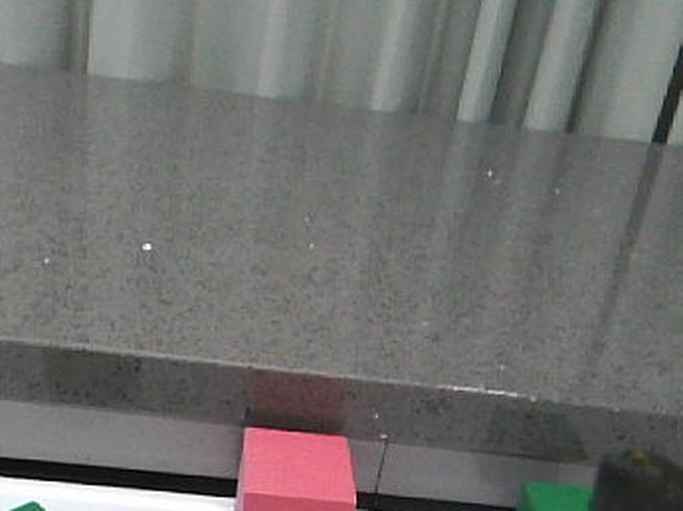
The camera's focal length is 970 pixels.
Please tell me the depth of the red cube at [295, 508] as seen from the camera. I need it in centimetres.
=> 50.1 centimetres
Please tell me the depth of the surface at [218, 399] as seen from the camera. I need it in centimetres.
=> 55.5 centimetres
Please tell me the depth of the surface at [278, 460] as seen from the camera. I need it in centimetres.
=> 52.6 centimetres
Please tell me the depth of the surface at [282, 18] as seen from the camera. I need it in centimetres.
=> 110.0 centimetres
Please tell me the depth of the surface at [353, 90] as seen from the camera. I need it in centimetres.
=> 116.8 centimetres
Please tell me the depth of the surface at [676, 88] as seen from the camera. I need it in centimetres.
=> 120.0 centimetres
